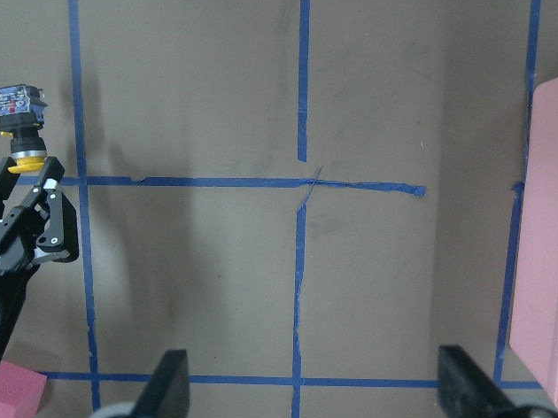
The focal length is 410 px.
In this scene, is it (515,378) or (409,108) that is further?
(515,378)

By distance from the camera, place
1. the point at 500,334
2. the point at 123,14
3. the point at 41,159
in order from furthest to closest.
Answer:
1. the point at 500,334
2. the point at 123,14
3. the point at 41,159

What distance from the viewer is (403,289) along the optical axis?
1.518ft

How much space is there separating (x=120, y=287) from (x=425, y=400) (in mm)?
381

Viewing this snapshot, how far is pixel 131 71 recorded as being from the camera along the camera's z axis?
0.433m

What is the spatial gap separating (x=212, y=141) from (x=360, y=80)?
0.552 feet

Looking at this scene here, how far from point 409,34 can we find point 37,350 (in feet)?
1.803

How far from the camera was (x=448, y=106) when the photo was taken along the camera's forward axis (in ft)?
1.409

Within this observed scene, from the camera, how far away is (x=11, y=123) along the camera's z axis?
0.373 m

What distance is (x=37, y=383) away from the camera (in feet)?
1.552

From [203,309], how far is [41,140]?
0.243m

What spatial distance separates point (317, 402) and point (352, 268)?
0.169 m

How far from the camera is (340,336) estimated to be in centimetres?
47.4

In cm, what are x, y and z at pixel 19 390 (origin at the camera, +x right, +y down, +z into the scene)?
(-28.9, 20.2, 45.5)

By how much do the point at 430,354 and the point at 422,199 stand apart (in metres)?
0.182

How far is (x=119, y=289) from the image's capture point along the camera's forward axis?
472 mm

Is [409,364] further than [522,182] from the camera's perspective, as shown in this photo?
Yes

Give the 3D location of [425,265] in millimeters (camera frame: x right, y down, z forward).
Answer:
(163, 63, 458)

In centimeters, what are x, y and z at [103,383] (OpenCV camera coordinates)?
(-21.1, 20.9, 49.2)

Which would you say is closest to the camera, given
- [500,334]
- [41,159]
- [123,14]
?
[41,159]

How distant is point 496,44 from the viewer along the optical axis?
1.372ft

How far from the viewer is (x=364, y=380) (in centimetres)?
48.1
